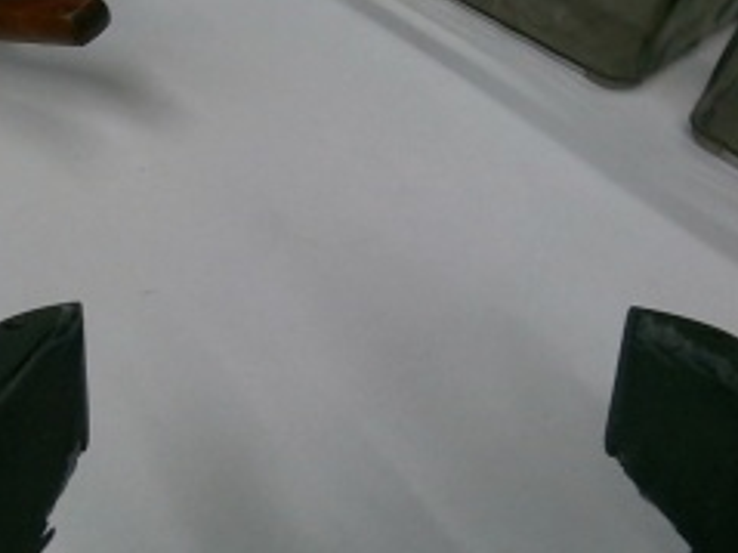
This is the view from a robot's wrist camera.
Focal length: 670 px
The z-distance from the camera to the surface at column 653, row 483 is 3.7 in.
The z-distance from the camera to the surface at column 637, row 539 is 5.4 in.
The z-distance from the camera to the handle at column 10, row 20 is 7.5 in.
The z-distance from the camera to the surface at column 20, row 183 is 7.5 in.
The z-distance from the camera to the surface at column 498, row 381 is 6.2 in.
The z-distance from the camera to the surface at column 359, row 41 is 9.3 in.
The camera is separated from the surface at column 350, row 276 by 6.8 in.
